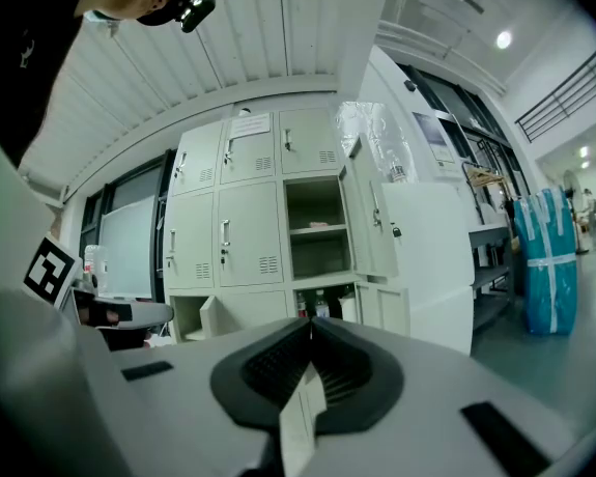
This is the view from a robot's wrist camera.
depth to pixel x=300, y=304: 654 mm
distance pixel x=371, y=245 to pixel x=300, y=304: 406 mm
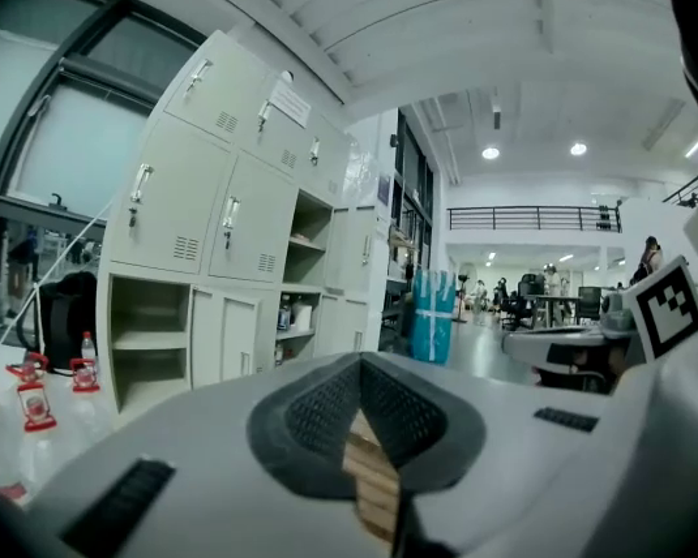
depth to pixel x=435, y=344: 1746 mm
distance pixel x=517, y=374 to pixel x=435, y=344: 791 mm
